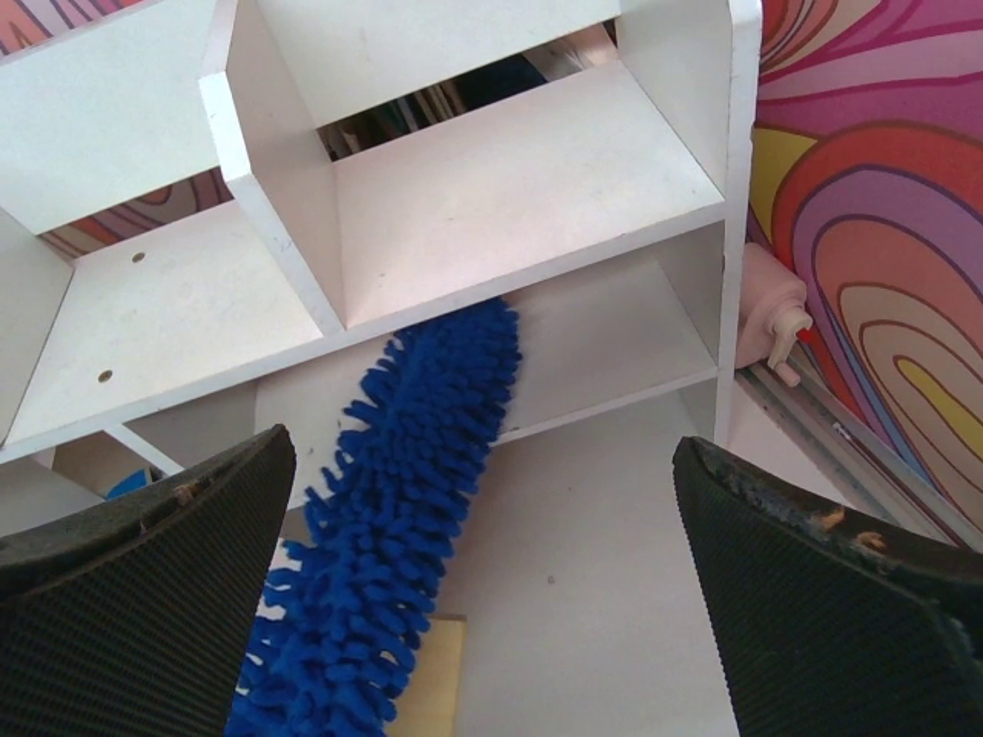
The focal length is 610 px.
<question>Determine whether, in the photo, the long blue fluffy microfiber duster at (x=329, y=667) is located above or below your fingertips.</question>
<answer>Below.</answer>
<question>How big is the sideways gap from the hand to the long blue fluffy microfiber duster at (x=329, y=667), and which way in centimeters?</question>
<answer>7.4 centimetres left.</answer>
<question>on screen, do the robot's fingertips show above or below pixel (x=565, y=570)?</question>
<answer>Above.</answer>
